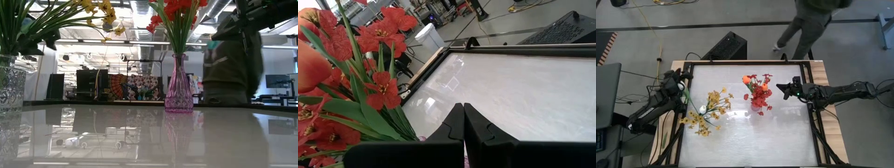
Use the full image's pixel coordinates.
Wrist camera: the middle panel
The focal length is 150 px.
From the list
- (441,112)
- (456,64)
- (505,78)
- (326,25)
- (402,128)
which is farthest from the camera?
(456,64)

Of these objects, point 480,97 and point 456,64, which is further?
point 456,64

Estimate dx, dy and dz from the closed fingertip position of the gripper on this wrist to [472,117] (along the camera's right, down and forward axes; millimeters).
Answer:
(2, -1, -29)

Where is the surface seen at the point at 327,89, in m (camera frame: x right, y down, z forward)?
(-0.108, 0.004, 0.132)

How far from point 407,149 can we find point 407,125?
182 mm

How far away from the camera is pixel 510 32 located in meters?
2.246

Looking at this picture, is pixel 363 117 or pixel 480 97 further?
pixel 480 97

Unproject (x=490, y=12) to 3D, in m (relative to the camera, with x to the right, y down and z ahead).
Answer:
(0.917, -1.590, 3.254)

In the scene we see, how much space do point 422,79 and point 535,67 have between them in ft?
1.672

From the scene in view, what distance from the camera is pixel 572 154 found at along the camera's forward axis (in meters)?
0.034

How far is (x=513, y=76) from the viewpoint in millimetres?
410

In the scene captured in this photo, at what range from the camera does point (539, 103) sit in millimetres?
311

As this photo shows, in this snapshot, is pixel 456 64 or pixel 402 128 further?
pixel 456 64

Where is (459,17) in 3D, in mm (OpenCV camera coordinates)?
(313, -2006, 4456)

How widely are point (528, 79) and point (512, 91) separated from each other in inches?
2.00

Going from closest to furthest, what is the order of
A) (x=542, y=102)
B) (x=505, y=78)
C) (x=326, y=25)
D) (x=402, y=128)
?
(x=326, y=25), (x=402, y=128), (x=542, y=102), (x=505, y=78)

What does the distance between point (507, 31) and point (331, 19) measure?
2541mm

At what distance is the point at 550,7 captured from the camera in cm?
206.5

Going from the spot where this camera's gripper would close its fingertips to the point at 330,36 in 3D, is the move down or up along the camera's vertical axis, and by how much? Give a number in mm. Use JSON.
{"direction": "up", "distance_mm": 55}

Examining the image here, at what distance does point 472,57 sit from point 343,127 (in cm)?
53.9

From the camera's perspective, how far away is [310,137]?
13.3cm

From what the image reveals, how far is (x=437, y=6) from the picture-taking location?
15.252ft

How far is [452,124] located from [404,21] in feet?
0.363

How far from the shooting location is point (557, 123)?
26.6 centimetres

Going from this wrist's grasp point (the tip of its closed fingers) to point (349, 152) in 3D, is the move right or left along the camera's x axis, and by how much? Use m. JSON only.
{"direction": "left", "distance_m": 0.034}

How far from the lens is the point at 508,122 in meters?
0.325

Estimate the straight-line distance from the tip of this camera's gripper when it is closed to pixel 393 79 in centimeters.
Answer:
7.6
